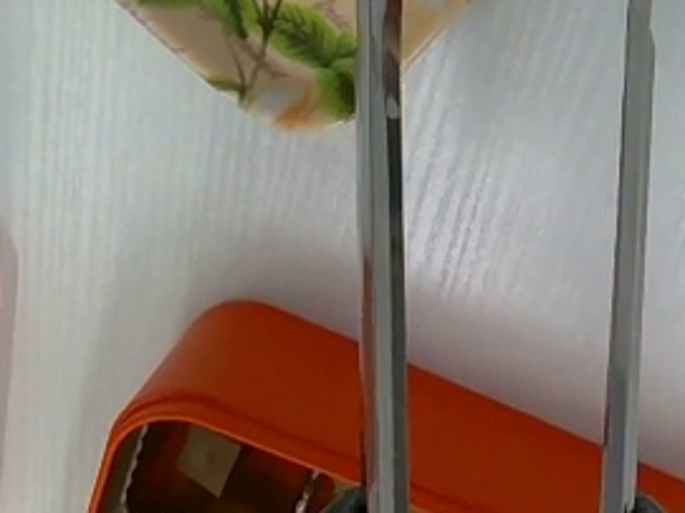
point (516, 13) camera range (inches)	9.5
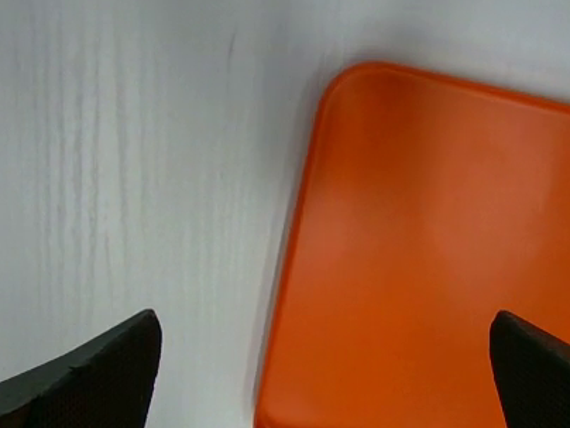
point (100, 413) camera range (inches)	4.5
